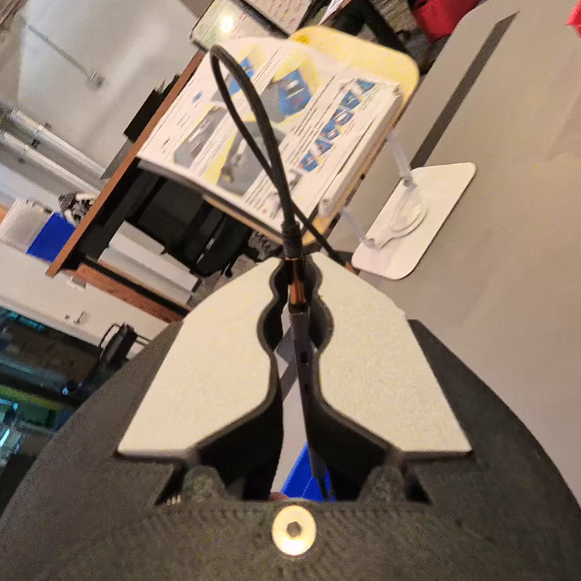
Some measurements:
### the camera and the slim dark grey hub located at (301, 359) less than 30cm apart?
yes

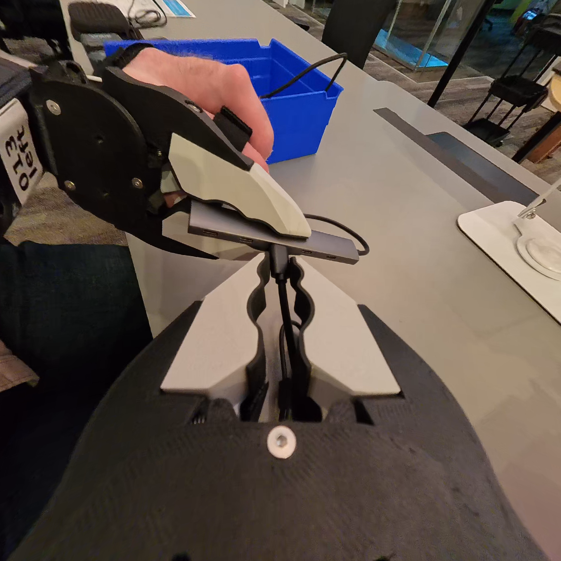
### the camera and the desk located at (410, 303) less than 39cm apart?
yes

